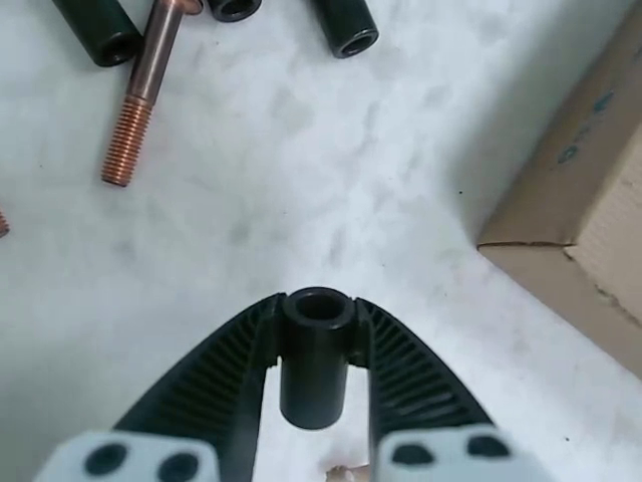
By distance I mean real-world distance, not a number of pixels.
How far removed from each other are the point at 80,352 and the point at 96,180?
58 mm

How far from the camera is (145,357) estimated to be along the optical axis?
0.156 metres

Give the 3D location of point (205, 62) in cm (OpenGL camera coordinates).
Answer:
(-4.4, 6.4, -16.3)

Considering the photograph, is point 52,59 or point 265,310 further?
point 52,59

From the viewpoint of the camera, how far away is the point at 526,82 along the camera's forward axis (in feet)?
0.610

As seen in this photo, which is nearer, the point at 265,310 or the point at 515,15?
the point at 265,310

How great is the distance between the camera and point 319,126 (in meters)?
0.169

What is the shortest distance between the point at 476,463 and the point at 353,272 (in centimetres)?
10.1

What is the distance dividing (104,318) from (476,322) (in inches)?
5.37

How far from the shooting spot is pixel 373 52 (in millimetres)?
174

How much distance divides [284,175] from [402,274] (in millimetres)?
59

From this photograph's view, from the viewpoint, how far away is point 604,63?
0.184 m

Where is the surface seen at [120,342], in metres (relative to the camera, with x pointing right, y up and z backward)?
(-0.071, -0.035, -0.155)

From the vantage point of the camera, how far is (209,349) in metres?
0.105

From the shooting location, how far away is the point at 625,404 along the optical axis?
19.0cm

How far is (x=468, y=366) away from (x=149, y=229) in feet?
0.425

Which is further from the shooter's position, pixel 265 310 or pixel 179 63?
pixel 179 63

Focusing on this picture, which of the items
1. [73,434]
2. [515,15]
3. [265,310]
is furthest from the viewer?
[515,15]

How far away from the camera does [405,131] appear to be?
0.176m

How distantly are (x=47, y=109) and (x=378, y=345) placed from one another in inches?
5.31

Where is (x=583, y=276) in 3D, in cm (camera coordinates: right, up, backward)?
(7.6, -1.1, -13.6)

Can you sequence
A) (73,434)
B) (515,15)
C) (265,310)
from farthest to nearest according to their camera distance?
(515,15) > (73,434) > (265,310)

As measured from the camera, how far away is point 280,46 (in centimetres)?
16.8
